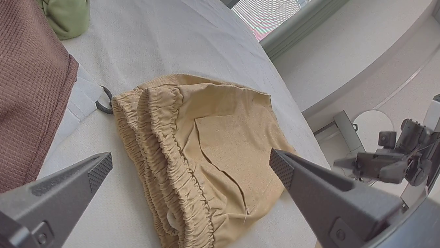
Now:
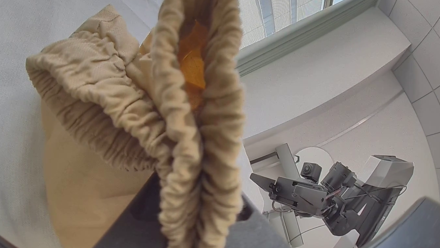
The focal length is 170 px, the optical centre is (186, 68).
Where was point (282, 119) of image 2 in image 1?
[335, 86]
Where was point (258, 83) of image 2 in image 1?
[304, 54]
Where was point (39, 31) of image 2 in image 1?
[143, 32]
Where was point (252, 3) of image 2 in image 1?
out of view
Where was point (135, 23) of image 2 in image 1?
[195, 16]
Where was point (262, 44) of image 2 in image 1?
[300, 13]
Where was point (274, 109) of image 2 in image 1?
[326, 77]
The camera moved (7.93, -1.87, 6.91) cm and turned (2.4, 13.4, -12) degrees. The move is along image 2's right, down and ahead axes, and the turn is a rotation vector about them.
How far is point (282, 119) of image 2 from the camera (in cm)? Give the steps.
Same point in image 1: (335, 86)
Lens distortion: too large to triangulate
Estimated depth ≈ 177.5 cm
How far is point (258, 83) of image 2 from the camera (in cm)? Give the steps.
Same point in image 1: (304, 54)
Lens distortion: too large to triangulate
Estimated depth ≈ 205.3 cm
